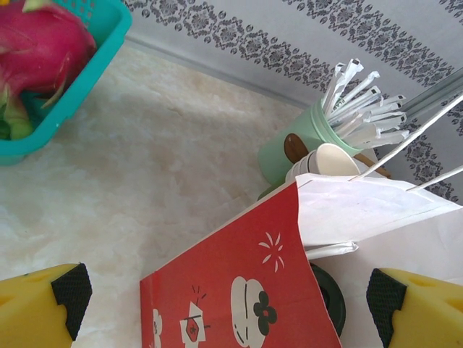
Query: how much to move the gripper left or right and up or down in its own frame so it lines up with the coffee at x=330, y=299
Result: 111 millimeters to the right, 181 millimeters down
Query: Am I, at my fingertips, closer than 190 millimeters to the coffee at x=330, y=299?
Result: nope
